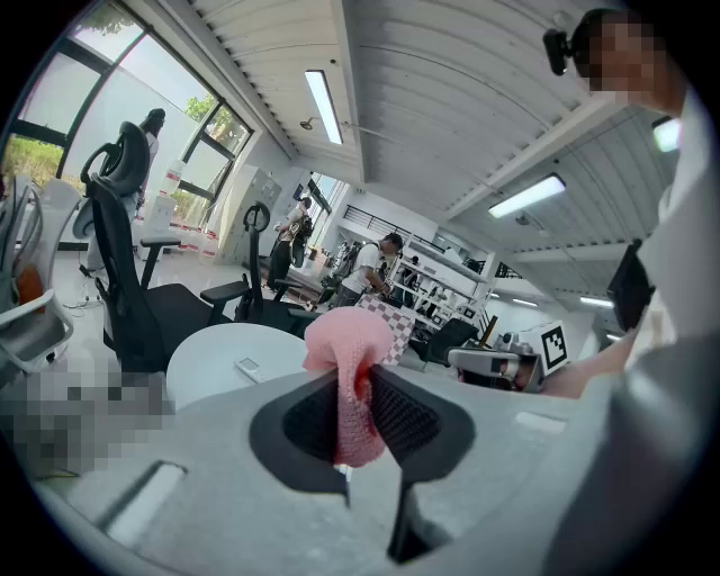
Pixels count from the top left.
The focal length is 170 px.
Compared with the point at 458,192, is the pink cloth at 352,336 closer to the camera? Yes
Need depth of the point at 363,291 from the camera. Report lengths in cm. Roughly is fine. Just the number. 189
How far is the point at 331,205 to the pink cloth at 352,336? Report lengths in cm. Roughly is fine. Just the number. 492
